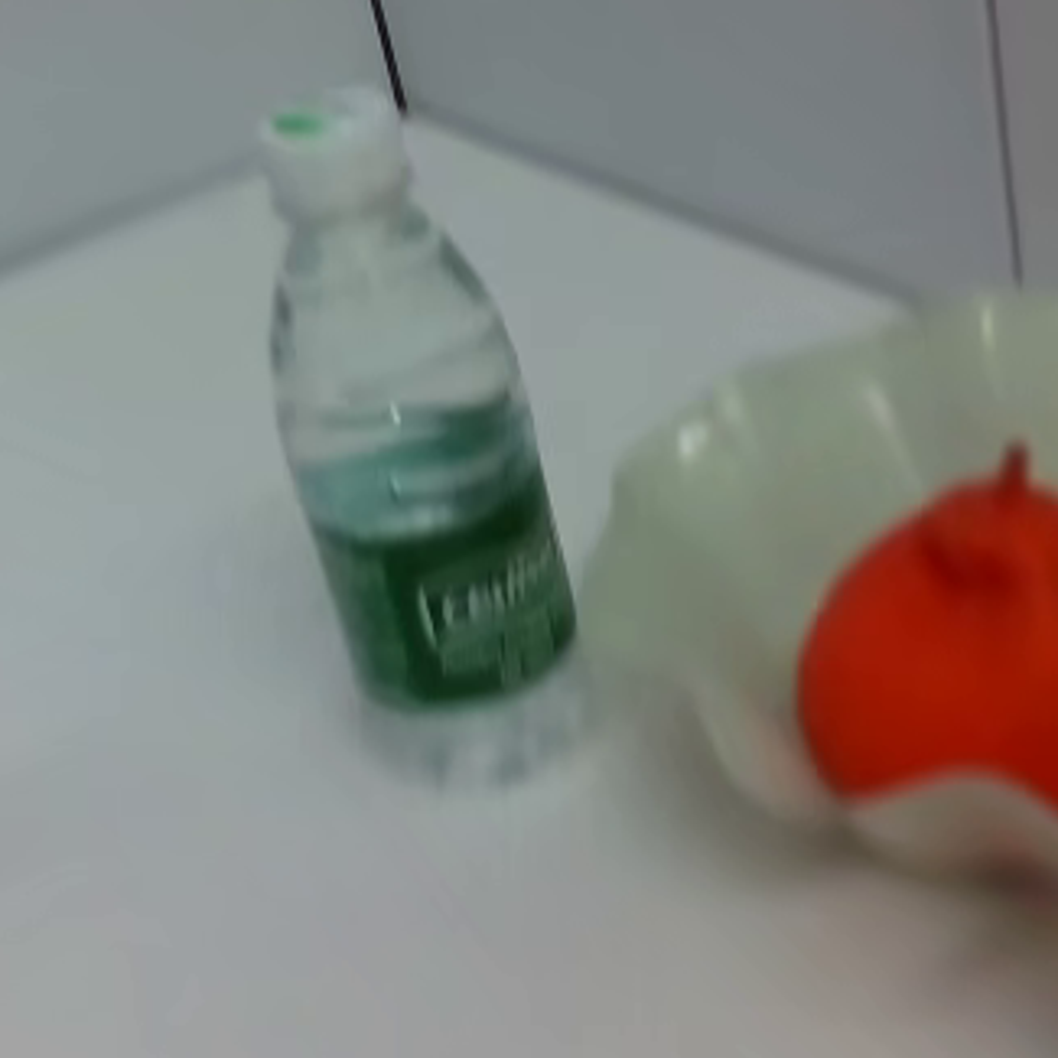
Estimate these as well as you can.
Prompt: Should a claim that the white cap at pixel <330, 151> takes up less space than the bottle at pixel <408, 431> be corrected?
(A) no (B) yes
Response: (A)

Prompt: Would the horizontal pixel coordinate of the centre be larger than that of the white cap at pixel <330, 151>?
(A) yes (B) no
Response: (A)

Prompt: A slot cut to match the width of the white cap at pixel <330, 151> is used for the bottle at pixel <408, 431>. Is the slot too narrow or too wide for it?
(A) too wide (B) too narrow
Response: (B)

